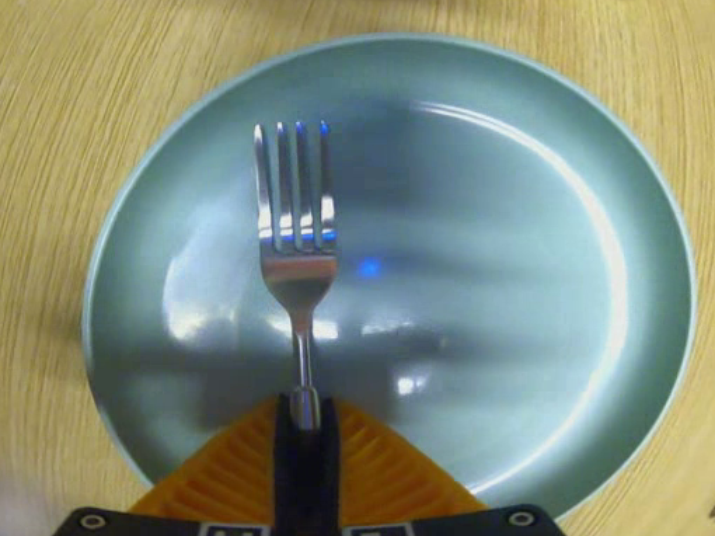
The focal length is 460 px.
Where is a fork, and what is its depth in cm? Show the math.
Position in the image: (293, 219)
Edges: (263, 278), (336, 274)
Size in the image = √((336 − 263)² + (278 − 274)²) = 73 px
Actual size ≈ 2.2 cm
Distance = focal length × actual size / size in the image = 460 × 2.2 / 73 = 13.9 cm
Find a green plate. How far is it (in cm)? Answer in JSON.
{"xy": [505, 315], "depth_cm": 15.9}
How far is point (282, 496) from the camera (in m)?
0.083
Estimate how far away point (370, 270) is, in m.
0.162
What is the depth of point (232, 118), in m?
0.147
